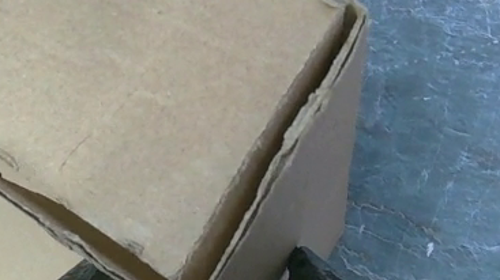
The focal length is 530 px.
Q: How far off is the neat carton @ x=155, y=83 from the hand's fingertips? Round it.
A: approx. 6 cm
